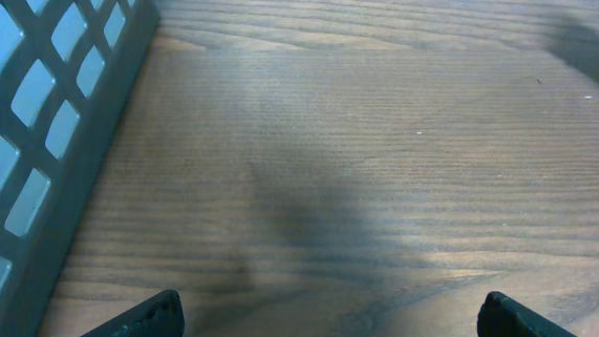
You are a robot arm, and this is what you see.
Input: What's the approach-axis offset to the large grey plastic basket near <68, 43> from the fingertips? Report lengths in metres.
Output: about 0.088 m
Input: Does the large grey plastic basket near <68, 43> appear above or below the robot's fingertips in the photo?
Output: above
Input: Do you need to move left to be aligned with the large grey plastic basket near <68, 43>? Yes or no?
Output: yes
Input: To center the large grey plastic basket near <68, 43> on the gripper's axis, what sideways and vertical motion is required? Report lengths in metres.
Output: left 0.112 m and up 0.065 m
